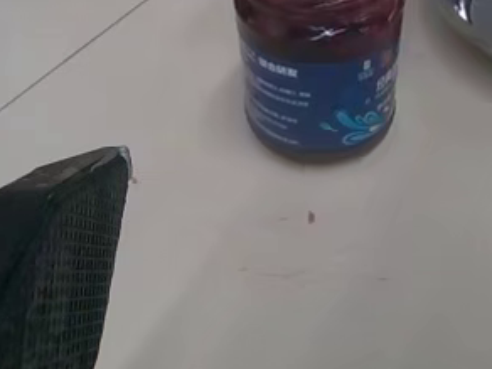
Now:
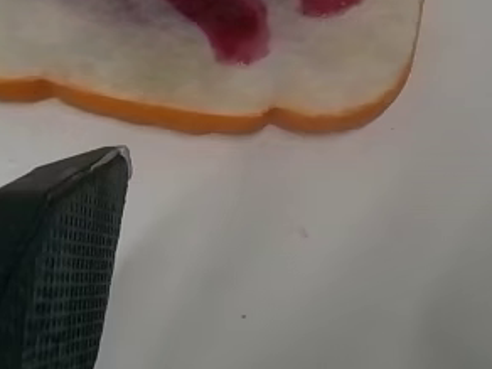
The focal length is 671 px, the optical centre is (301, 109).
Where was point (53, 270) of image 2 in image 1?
on the gripper
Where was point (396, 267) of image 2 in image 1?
out of view
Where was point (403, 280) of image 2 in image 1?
out of view
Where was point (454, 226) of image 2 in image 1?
out of view
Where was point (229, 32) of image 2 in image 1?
out of view
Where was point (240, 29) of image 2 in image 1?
out of view
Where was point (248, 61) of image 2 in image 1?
out of view
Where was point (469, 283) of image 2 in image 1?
out of view
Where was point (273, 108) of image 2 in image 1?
out of view
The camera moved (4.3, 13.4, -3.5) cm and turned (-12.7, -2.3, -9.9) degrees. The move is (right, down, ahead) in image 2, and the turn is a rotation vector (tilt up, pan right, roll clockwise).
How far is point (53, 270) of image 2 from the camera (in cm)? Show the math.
Match in image 1: it moves with the camera, so can't triangulate
Depth: about 7.4 cm
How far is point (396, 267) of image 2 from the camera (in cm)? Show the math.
Match in image 1: out of view, so can't triangulate
Depth: about 14.9 cm
